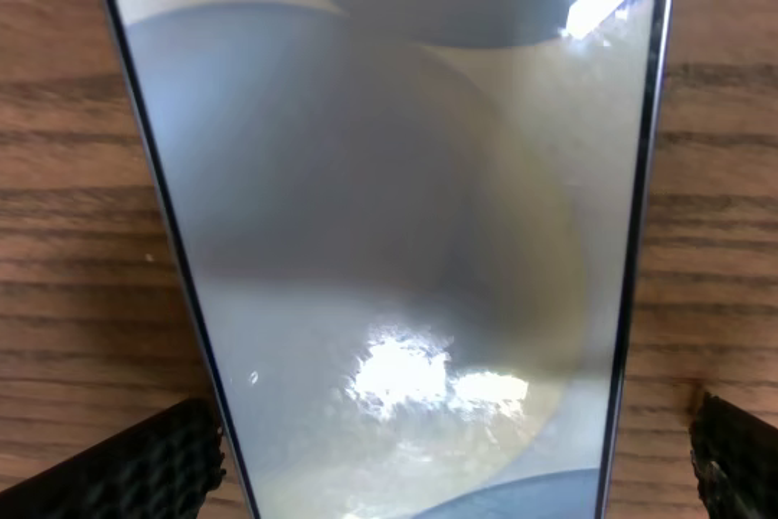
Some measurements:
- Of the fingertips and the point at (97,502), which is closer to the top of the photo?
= the fingertips
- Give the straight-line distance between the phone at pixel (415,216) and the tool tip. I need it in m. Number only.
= 0.044
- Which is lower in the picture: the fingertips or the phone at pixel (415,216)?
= the fingertips
